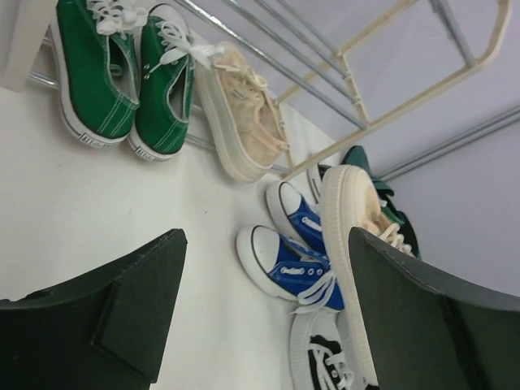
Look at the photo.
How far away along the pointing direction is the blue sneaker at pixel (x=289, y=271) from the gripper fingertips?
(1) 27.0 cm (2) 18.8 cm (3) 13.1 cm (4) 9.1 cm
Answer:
3
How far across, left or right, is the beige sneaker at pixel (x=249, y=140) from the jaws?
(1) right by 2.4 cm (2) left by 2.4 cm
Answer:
2
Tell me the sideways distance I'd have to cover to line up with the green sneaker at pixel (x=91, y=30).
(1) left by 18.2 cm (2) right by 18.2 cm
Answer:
1
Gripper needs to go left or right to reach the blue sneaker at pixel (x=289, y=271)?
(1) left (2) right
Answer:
2
